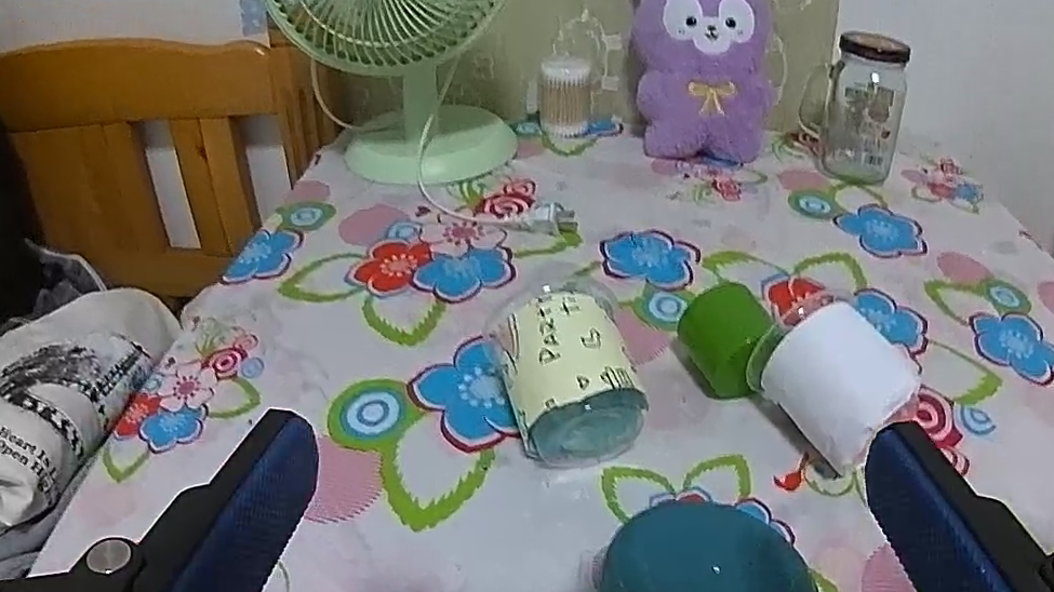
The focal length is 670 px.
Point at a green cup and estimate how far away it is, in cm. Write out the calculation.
Position in the image: (722, 353)
Edges: (700, 293), (752, 373)
Span in the image = √((752 − 700)² + (373 − 293)²) = 95 px
Real span ≈ 5.4 cm
Distance from the camera = focal length × real span / span in the image = 670 × 5.4 / 95 = 38.1 cm
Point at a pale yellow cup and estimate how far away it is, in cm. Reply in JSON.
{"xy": [576, 375], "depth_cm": 29.7}
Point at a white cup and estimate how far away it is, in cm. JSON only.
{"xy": [841, 386], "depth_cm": 30.1}
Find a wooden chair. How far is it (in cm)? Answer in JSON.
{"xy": [149, 143], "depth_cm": 73.1}
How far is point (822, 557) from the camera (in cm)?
27.0
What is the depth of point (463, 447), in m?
0.329
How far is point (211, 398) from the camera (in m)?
0.342
